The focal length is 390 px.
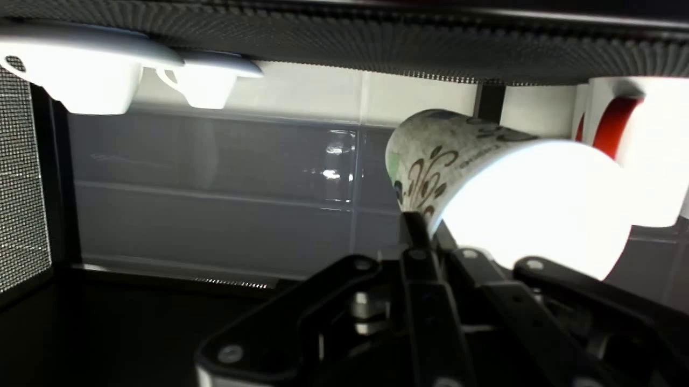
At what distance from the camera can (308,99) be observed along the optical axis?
1.529 feet

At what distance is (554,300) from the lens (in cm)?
11.1

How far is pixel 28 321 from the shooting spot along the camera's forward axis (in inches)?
17.14

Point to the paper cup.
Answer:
(500, 182)

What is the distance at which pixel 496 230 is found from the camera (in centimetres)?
21.9

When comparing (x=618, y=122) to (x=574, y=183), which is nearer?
(x=574, y=183)

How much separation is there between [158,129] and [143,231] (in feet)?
0.464

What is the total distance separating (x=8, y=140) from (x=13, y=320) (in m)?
0.201

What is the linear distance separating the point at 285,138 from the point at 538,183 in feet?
1.117

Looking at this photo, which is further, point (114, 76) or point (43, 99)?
point (43, 99)

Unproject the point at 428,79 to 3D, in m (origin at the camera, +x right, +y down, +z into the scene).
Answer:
(0.092, -0.132, 0.450)

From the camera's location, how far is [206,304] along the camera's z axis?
49.9 centimetres

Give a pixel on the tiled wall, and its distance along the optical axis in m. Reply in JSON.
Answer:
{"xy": [215, 155], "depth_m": 0.494}

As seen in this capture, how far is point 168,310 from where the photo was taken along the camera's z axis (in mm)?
484

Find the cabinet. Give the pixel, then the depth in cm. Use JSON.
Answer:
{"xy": [57, 188], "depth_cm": 50.1}

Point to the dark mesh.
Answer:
[334,40]

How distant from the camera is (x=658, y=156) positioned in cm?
28.5

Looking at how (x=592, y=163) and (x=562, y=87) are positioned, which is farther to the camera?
(x=562, y=87)

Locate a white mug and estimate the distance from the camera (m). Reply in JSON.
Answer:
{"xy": [656, 166], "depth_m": 0.288}

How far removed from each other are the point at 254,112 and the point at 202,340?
0.273 metres

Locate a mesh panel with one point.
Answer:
(21, 177)

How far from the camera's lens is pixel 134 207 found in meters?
0.520

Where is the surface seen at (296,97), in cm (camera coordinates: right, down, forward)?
(-6.1, -11.6, 46.6)
